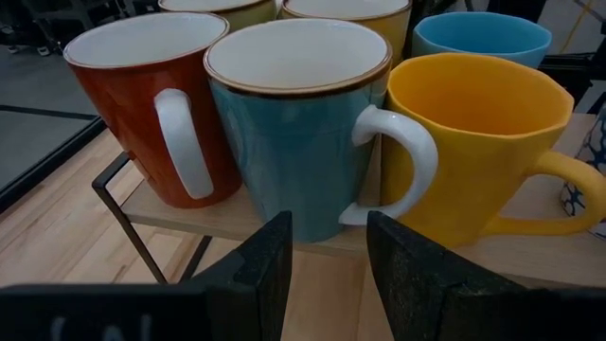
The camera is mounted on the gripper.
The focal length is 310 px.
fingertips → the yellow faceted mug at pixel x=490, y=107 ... 13.8 centimeters.
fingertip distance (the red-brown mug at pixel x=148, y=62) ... 12.0 centimeters.
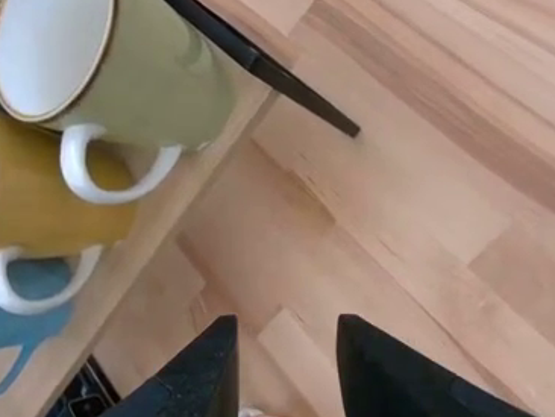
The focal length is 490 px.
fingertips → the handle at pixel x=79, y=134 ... 20.3 centimeters.
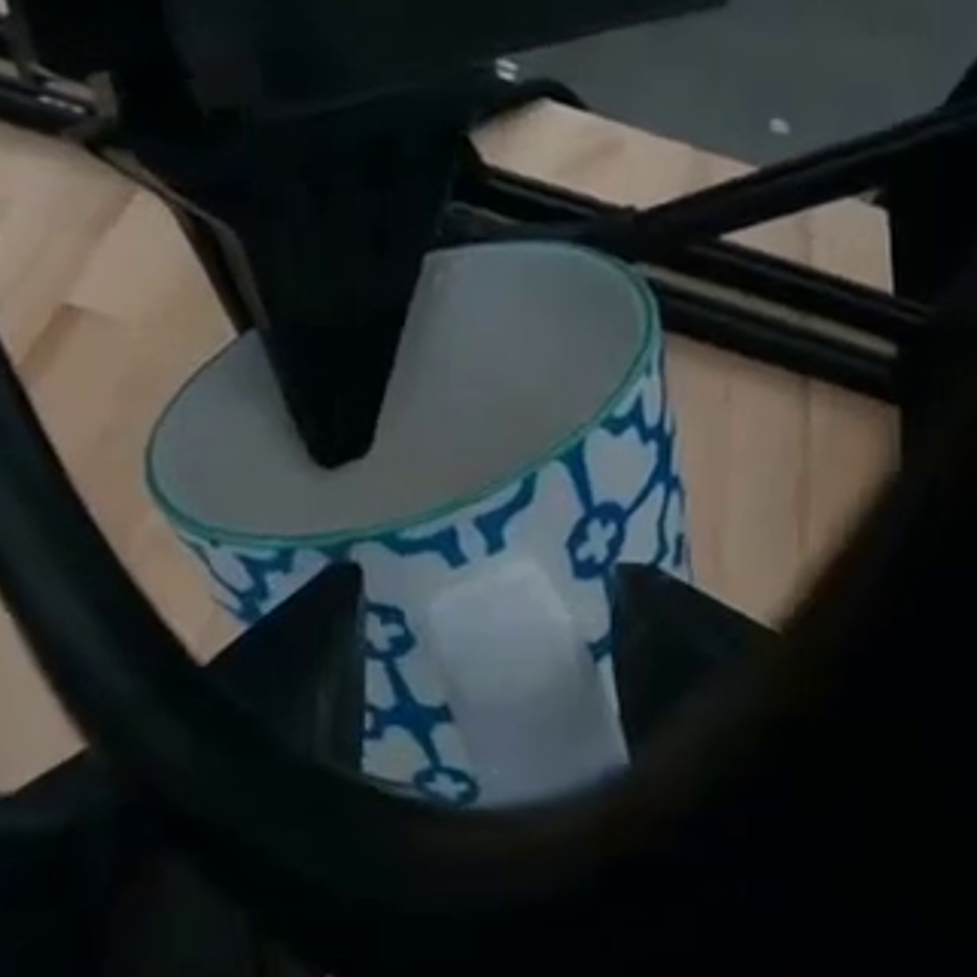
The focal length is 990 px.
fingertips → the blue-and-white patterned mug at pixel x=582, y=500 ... 4.2 centimeters.
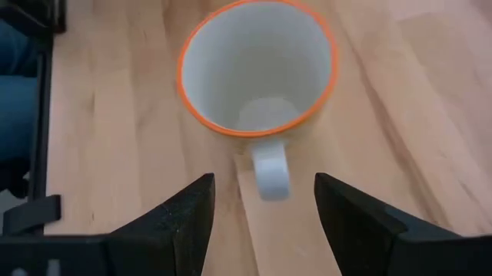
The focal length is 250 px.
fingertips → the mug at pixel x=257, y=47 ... 9.6 centimeters.
